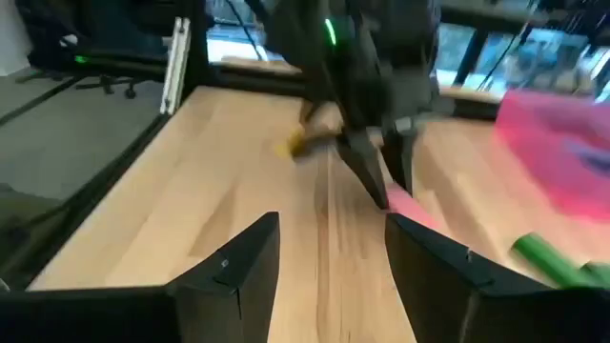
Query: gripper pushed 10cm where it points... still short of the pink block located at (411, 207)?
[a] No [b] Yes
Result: b
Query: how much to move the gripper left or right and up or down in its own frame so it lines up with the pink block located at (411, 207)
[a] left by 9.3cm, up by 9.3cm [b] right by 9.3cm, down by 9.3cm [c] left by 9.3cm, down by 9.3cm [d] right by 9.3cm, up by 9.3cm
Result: b
